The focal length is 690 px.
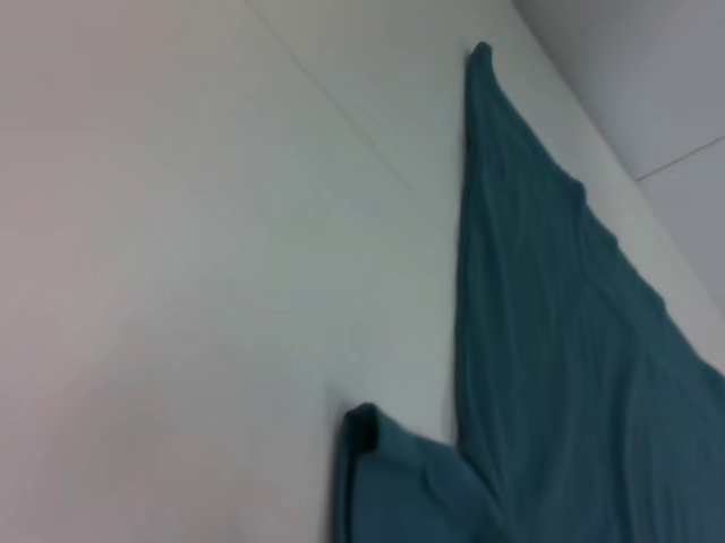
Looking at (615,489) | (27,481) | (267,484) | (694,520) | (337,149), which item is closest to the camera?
(27,481)

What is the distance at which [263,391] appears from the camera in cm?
22.7

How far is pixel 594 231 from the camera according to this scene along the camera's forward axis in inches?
26.70

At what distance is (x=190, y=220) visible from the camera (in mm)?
235

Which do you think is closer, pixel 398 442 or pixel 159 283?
pixel 159 283

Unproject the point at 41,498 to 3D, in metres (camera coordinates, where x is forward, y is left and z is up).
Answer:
(0.156, 0.070, -0.050)

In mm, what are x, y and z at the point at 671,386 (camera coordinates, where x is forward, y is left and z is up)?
(659, -298, -104)

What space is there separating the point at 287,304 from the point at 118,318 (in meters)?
0.074

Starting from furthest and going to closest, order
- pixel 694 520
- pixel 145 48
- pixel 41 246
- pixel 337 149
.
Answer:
pixel 694 520, pixel 337 149, pixel 145 48, pixel 41 246

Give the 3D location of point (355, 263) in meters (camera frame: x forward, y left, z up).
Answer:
(0.307, 0.000, 0.006)

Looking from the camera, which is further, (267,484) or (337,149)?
(337,149)

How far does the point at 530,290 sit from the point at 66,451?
1.177 feet

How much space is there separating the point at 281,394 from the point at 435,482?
0.082 meters

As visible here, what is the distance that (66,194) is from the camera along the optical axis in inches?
7.80

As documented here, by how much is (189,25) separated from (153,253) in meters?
0.120

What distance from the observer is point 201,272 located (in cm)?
22.8

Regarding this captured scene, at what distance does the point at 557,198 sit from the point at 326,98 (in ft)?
1.105

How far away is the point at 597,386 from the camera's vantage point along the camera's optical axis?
0.493 metres

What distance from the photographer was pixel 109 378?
7.22 inches

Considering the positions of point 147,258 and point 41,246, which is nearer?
point 41,246

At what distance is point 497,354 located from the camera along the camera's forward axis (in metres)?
0.381

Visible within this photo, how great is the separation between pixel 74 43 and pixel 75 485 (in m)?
0.143

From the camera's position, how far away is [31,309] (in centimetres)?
17.4
